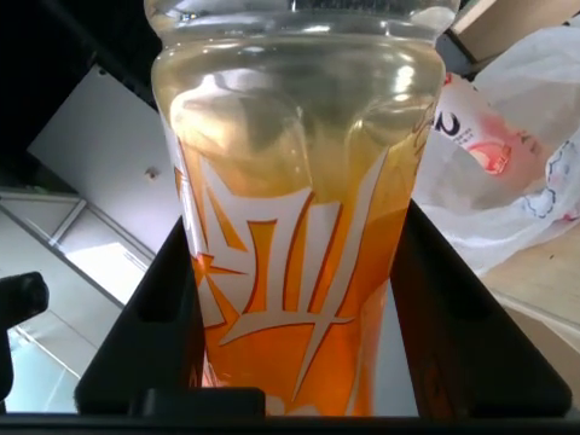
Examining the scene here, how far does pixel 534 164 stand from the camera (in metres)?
0.489

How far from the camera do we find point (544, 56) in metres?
0.505

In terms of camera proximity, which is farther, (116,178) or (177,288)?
(116,178)

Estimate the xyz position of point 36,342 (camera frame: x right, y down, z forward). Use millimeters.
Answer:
(-1918, 949, 2881)

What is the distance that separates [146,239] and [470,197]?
13.249ft

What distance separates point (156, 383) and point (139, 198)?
4407mm

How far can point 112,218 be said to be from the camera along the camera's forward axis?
4.175 m

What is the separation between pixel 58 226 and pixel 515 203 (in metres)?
4.267

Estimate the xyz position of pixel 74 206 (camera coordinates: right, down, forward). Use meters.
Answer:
(-2.287, -0.119, 4.067)

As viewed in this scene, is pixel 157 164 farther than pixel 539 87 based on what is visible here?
Yes

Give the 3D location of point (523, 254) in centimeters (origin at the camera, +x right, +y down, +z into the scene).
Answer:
(24.0, 3.8, 41.6)

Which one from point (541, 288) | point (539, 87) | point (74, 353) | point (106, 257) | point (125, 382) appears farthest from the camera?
point (106, 257)

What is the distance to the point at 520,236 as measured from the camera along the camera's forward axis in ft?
1.313

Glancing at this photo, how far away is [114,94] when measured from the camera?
13.599 feet

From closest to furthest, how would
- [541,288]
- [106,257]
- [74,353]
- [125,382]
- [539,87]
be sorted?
[125,382] → [541,288] → [539,87] → [74,353] → [106,257]

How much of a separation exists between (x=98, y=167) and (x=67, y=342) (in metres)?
1.964

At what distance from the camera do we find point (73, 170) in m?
4.151

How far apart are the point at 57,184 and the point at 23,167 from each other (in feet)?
1.289

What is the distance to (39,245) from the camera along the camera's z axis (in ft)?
9.823

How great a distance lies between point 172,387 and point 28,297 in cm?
25.8

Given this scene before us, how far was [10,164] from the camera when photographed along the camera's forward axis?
395.9 centimetres

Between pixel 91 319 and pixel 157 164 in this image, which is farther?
pixel 157 164

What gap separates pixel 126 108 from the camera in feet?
13.617
